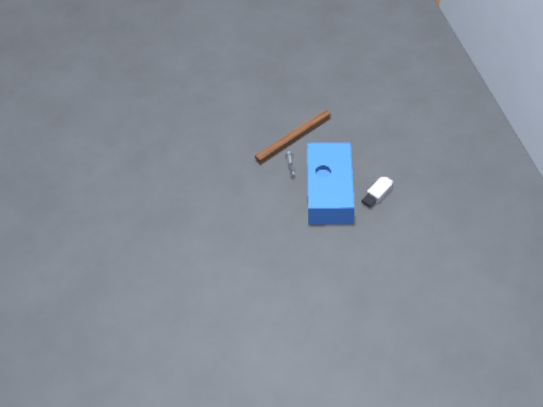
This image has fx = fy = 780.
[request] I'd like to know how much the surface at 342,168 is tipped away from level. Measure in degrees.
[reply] 0
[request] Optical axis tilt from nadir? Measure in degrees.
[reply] 36
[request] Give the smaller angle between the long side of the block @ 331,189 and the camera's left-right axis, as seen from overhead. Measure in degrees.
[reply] 89
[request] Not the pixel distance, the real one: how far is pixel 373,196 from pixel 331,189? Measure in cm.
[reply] 5.2
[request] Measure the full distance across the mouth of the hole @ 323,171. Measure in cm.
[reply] 1.8
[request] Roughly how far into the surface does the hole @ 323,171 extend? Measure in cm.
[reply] 0.7
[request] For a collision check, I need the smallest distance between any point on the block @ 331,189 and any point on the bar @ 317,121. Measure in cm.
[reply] 3.0
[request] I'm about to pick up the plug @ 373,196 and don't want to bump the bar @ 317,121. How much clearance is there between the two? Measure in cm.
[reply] 11.1
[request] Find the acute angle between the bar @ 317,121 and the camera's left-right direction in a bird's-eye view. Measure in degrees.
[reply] 40
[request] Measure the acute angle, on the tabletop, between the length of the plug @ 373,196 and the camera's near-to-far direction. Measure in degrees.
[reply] 44
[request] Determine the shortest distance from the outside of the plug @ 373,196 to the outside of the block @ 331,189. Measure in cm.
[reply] 1.0
